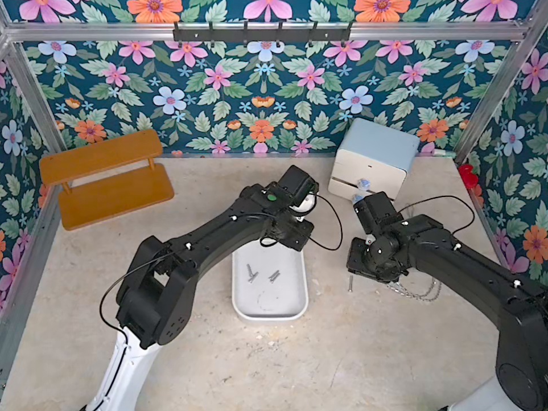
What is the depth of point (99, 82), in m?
1.076
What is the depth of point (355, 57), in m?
1.022
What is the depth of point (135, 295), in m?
0.571
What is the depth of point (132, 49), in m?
1.002
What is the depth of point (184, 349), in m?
0.874
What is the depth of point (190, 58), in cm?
102.6
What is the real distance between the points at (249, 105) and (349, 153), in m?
0.302
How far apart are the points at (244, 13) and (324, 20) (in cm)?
18.3
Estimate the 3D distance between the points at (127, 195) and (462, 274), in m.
0.847
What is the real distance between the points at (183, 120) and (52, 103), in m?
0.354
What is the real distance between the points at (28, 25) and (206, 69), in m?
0.416
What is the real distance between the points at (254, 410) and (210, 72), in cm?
77.3
